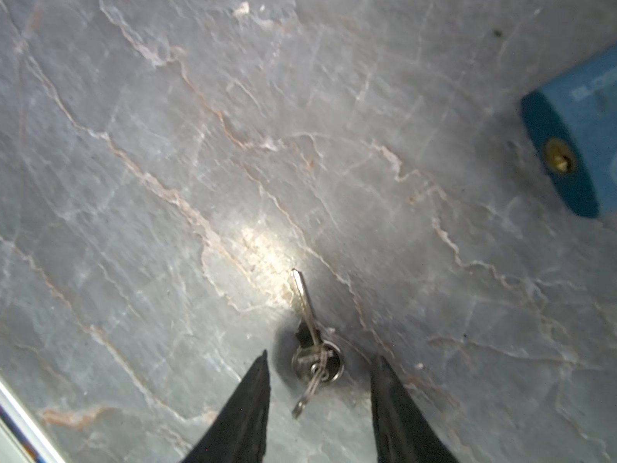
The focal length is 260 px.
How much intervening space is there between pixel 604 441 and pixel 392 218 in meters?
0.101

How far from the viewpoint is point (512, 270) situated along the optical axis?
8.4 centimetres

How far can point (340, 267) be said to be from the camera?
0.095 m

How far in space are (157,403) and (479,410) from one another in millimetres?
133

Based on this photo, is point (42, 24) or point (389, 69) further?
point (42, 24)

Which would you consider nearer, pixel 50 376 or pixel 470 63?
pixel 470 63

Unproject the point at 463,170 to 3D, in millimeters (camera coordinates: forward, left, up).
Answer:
(82, -51, 19)

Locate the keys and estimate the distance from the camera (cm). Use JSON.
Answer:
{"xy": [308, 316], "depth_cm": 10.1}

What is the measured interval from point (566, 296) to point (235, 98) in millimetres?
129

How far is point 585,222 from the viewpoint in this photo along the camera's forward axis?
3.05 inches

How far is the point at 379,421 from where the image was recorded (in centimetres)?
6.5

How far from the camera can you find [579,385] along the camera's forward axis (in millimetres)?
85

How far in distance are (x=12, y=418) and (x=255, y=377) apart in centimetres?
15.2

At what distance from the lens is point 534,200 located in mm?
79

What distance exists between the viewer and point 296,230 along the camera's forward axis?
0.318 ft

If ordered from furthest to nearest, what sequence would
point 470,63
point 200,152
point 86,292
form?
point 86,292 → point 200,152 → point 470,63

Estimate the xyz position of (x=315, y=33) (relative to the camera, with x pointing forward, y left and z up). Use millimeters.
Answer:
(86, -2, 63)

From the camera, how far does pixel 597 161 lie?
6.3 centimetres
